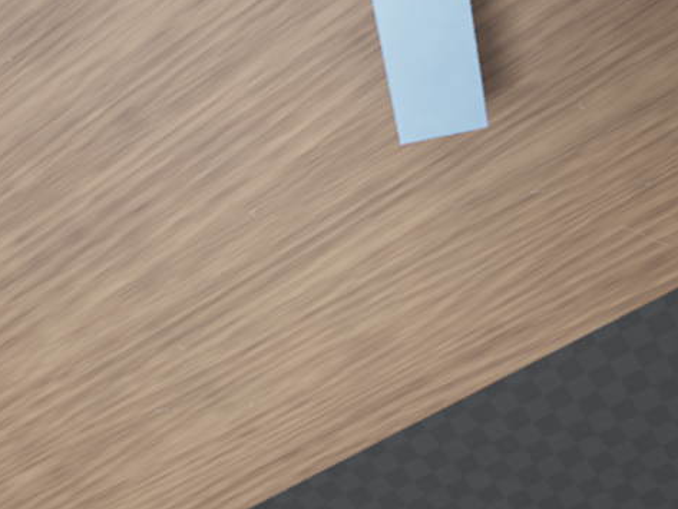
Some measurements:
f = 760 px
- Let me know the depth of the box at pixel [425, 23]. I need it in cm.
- Its depth is about 36.4 cm.
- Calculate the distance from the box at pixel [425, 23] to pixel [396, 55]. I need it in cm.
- Close to 2.0 cm.
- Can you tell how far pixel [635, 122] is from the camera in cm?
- Somewhere near 43.9 cm.
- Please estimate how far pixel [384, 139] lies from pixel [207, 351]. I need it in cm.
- The distance is about 19.0 cm.
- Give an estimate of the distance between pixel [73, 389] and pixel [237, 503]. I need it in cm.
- roughly 14.8 cm
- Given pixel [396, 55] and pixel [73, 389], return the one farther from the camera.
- pixel [73, 389]
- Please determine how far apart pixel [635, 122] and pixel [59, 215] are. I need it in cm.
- About 35.4 cm.
